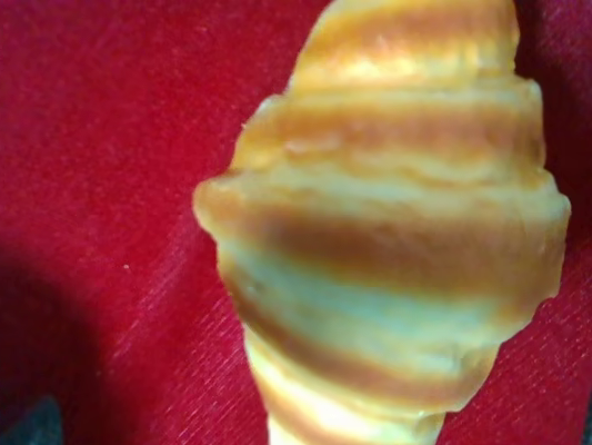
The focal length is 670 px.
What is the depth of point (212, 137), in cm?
17.6
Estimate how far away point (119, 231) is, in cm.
18.7
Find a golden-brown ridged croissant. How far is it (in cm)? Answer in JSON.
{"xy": [383, 256], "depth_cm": 13.0}
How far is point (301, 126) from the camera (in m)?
0.139
